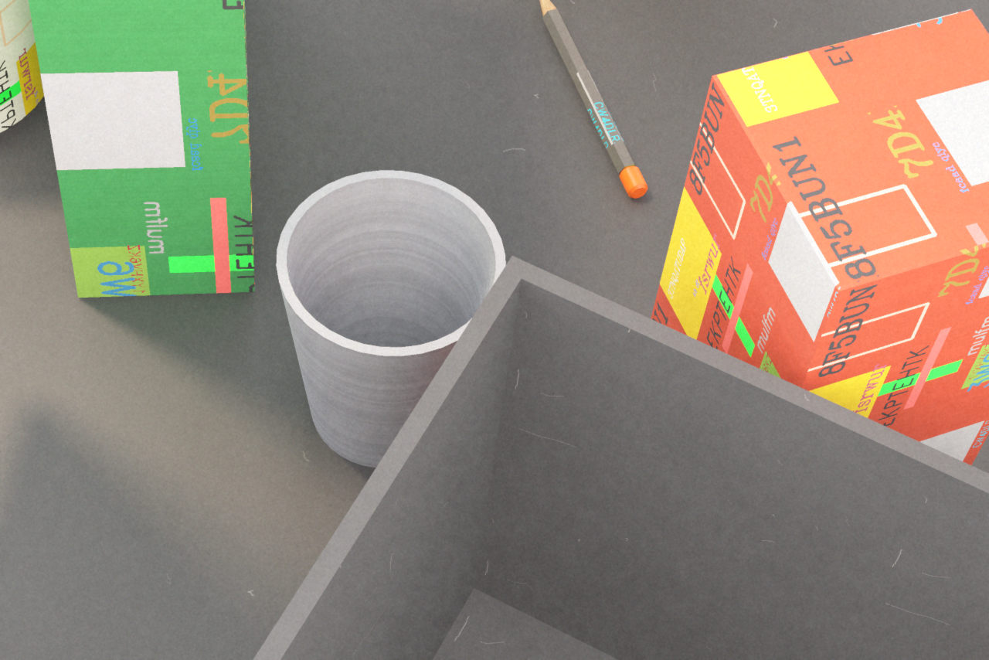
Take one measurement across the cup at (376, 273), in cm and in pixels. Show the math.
Actual size ≈ 7.7 cm
Edges: (304, 386), (437, 179)
Size in the image = √((437 − 304)² + (386 − 179)²) = 246 px
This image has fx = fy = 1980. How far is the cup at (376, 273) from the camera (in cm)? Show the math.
Distance from the camera = focal length × actual size / size in the image = 1980 × 7.7 / 246 = 62.0 cm
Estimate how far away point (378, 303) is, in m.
0.651
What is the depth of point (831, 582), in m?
0.520
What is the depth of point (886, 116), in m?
0.479
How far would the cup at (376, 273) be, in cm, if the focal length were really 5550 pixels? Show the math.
Distance from the camera = focal length × actual size / size in the image = 5550 × 7.7 / 246 = 173.7 cm
